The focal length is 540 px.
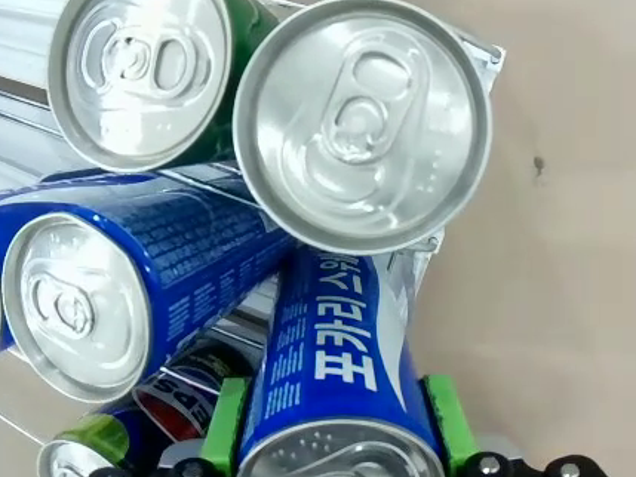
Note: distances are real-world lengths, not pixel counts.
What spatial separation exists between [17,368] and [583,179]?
14.55 inches

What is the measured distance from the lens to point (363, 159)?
104mm

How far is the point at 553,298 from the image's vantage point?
238 mm

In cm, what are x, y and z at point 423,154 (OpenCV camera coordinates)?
(2.1, -1.7, 10.3)

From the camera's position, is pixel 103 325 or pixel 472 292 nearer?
pixel 103 325

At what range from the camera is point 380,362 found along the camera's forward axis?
128mm

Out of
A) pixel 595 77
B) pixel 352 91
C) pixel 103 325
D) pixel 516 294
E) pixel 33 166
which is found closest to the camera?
pixel 352 91

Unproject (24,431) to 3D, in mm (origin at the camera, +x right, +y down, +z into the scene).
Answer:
(-218, 142, 336)

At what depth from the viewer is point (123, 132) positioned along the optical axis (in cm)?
11.8

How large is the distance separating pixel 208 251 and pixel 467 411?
17.5 centimetres

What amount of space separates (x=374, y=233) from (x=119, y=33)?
0.248ft

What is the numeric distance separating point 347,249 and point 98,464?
12.4cm

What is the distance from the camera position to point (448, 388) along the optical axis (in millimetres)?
136

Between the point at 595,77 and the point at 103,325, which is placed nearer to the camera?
the point at 103,325

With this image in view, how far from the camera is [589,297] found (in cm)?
23.4

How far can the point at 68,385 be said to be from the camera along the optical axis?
13.1 centimetres

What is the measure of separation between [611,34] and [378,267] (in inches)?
6.11

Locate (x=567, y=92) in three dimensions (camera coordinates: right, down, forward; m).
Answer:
(0.113, -0.067, 0.219)

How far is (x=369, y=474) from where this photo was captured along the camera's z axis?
0.110 meters

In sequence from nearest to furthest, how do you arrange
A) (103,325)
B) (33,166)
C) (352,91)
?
1. (352,91)
2. (103,325)
3. (33,166)

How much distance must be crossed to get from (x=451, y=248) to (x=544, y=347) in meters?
0.070

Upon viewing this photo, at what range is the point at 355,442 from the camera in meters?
0.107

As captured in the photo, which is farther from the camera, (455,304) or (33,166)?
(33,166)
